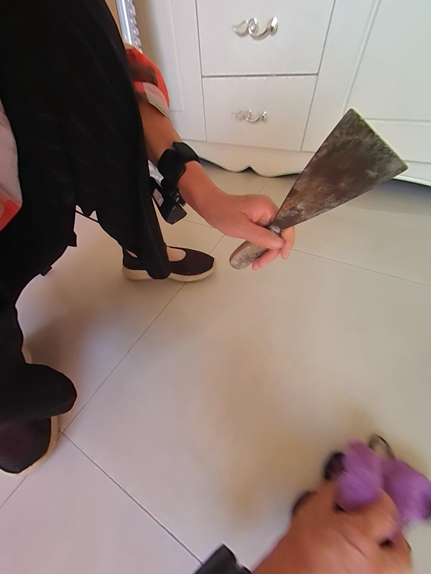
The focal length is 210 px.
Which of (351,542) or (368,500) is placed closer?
(351,542)

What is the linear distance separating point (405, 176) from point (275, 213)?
802 mm

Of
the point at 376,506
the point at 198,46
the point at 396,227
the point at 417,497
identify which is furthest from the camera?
the point at 396,227

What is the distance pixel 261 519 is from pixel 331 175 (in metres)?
0.403

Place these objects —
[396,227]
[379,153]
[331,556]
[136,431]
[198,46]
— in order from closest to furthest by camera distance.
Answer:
[379,153] < [331,556] < [136,431] < [198,46] < [396,227]

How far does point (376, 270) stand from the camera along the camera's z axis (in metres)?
0.518

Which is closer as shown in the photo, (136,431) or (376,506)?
(376,506)

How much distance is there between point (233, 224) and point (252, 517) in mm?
369

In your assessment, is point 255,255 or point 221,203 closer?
point 221,203

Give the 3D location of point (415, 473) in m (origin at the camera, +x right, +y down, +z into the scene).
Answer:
(0.258, 0.241, 0.266)

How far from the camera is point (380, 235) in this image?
86.4 cm

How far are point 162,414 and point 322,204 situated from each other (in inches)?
15.77

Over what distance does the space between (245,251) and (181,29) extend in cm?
90.7

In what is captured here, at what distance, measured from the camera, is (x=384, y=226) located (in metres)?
0.833

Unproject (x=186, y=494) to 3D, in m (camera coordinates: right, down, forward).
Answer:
(-0.040, 0.289, 0.286)

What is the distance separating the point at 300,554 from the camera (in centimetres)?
19.7

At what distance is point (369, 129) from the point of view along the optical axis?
150mm

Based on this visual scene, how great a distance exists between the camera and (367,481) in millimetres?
235

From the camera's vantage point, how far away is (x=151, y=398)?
378 millimetres

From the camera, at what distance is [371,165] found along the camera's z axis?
170 millimetres

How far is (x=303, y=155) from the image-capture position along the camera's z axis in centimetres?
76.4

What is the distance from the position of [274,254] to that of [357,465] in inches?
10.71

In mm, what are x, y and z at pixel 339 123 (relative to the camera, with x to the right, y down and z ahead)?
(91, -120, 150)
